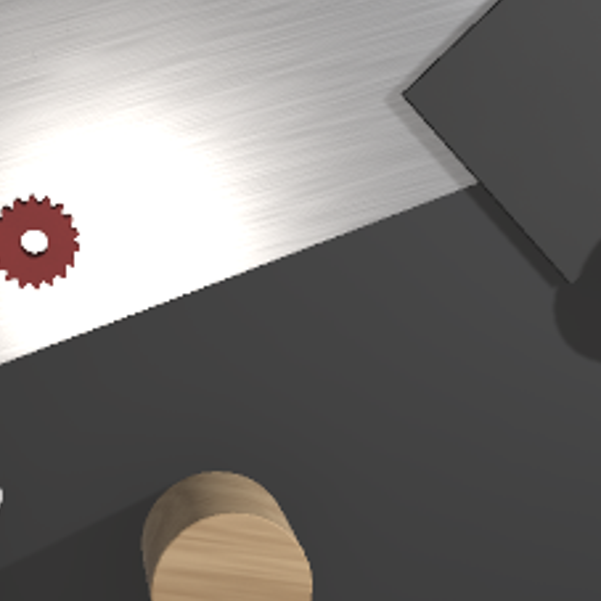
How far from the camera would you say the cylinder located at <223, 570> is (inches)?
About 17.3 inches.
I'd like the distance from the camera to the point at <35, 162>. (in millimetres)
456 millimetres.
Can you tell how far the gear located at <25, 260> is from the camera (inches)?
Looks like 17.5 inches.
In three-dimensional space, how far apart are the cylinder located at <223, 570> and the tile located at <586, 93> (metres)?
About 0.216 metres apart.
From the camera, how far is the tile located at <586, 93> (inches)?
Somewhere near 19.1 inches.
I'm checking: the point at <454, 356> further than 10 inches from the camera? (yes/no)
Yes.
